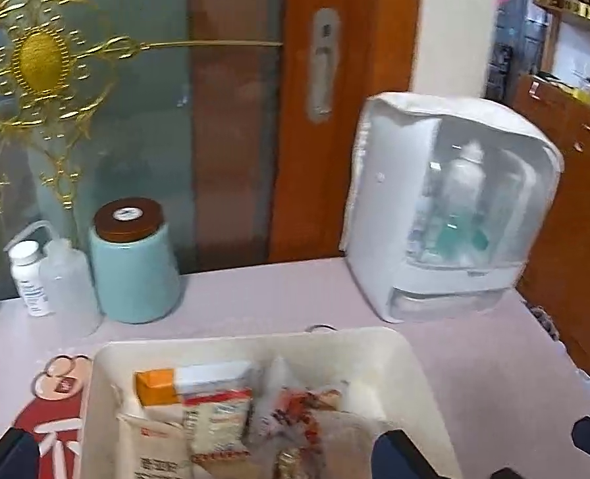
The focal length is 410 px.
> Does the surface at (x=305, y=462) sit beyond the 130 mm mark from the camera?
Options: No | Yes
Yes
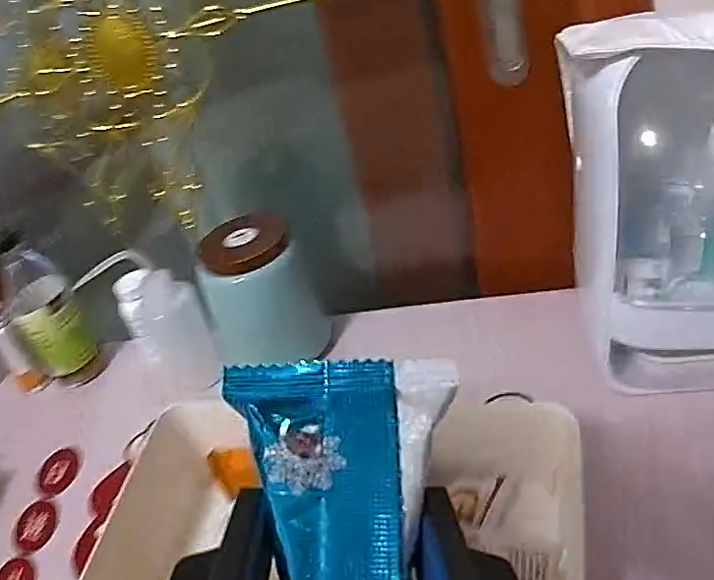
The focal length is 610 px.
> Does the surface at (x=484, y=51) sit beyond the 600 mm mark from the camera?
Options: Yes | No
No
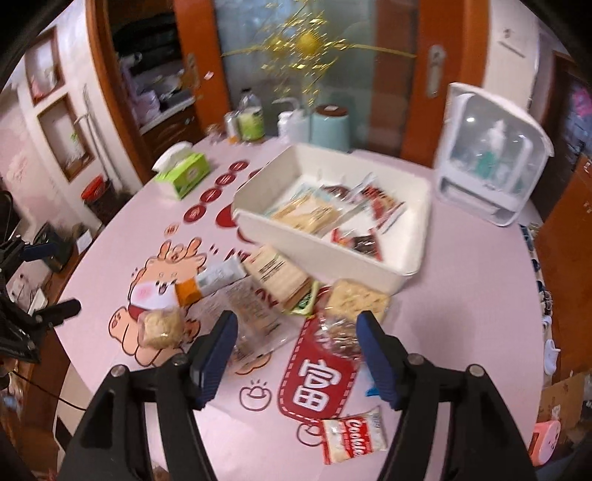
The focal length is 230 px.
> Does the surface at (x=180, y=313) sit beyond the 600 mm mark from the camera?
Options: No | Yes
No
